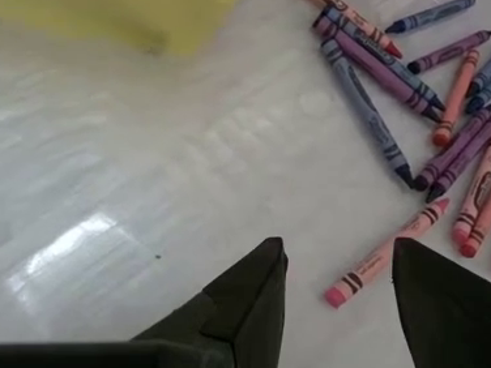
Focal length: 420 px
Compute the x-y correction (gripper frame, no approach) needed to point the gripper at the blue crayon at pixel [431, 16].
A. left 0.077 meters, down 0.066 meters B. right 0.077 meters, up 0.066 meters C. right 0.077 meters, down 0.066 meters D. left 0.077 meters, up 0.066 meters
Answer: B. right 0.077 meters, up 0.066 meters
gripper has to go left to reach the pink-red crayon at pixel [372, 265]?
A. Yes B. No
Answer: B. No
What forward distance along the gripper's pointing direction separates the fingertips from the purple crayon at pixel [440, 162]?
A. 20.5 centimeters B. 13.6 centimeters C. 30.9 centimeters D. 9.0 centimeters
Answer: B. 13.6 centimeters
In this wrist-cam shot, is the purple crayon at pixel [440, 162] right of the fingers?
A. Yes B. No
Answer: A. Yes
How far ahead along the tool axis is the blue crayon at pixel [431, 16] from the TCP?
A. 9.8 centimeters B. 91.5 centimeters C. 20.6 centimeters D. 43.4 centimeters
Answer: C. 20.6 centimeters
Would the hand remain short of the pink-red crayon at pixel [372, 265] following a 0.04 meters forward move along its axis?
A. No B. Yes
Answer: B. Yes
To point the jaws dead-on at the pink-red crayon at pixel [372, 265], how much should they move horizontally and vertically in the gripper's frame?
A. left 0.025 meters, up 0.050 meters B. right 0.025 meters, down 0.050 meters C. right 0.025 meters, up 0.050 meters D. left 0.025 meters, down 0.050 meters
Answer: B. right 0.025 meters, down 0.050 meters
